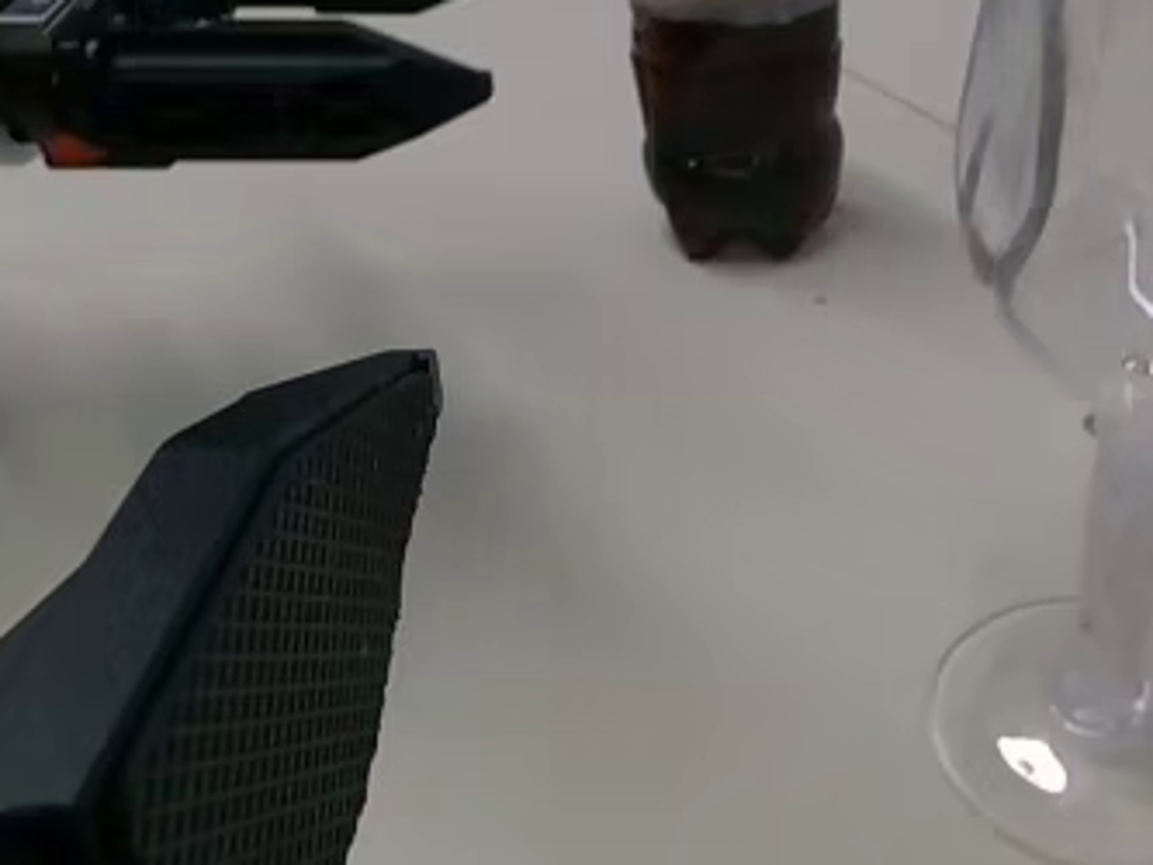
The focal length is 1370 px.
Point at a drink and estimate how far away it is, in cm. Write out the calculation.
Position in the image: (739, 64)
Edges: (645, 115), (832, 115)
Size in the image = 832 − 645 = 187 px
Real size ≈ 5.5 cm
Depth = focal length × real size ÷ size in the image = 1370 × 5.5 ÷ 187 = 40.3 cm
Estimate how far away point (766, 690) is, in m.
0.271
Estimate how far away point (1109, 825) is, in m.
0.243
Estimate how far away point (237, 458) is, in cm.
7.4
